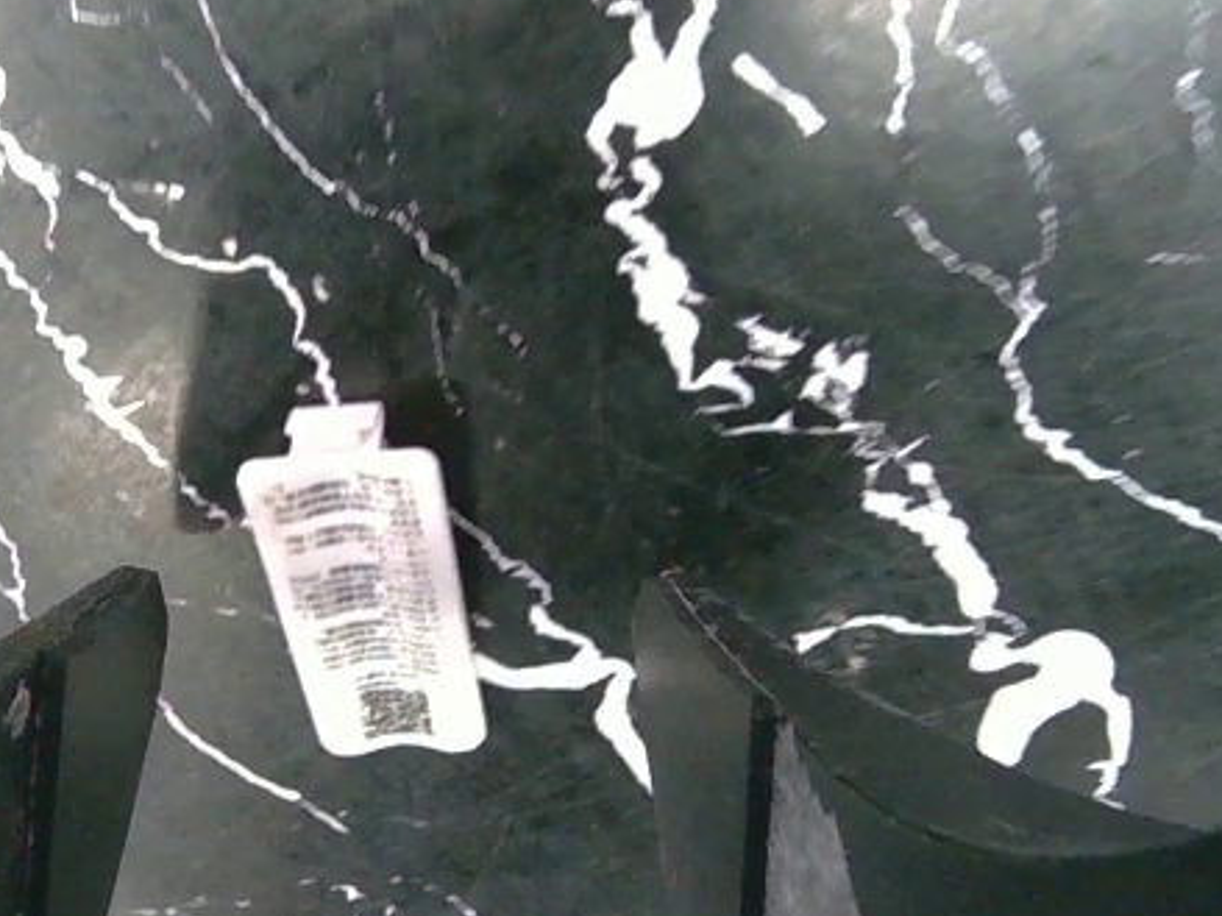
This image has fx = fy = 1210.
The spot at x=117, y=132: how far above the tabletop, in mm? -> approx. 0 mm
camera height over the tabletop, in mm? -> approx. 123 mm
